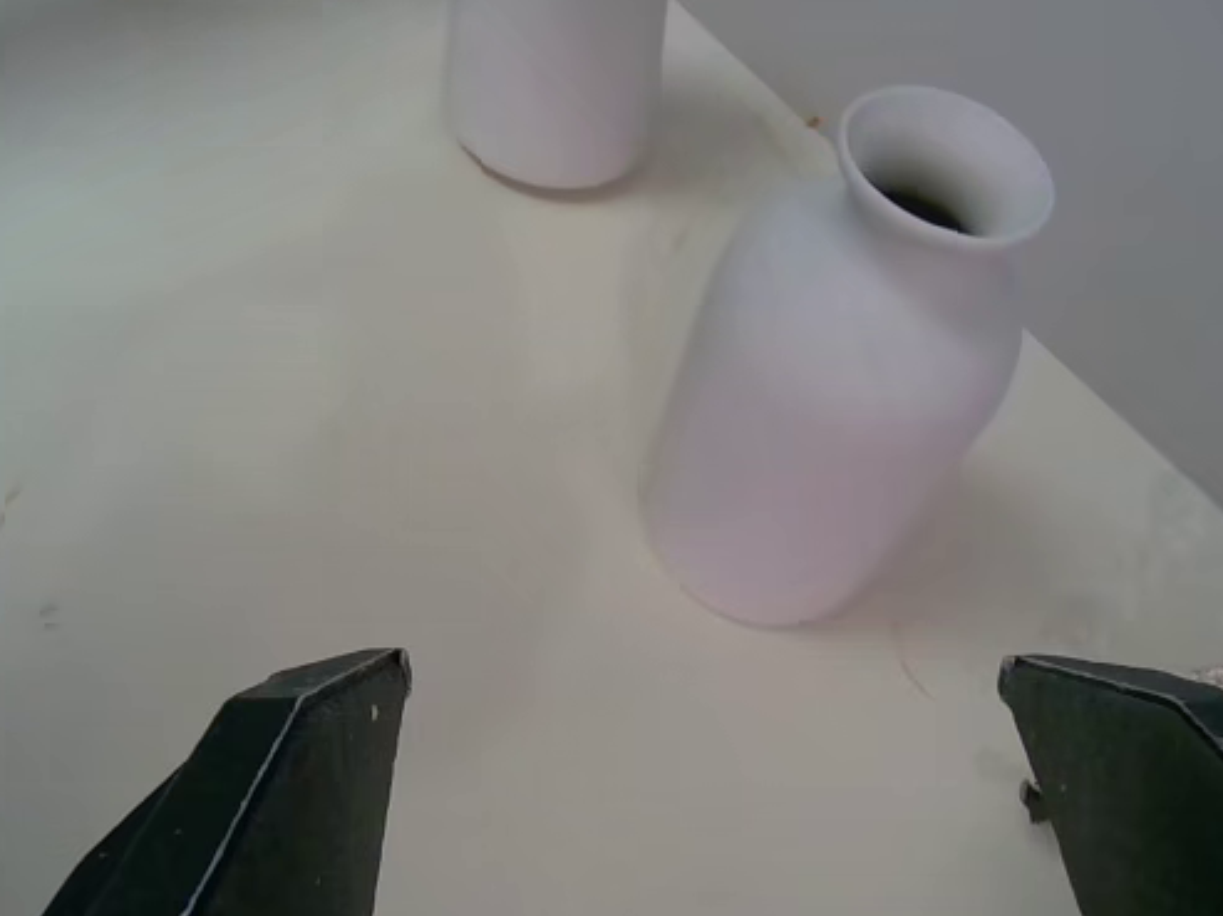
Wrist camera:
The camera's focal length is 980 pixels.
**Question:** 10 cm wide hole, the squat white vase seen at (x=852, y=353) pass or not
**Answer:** Yes

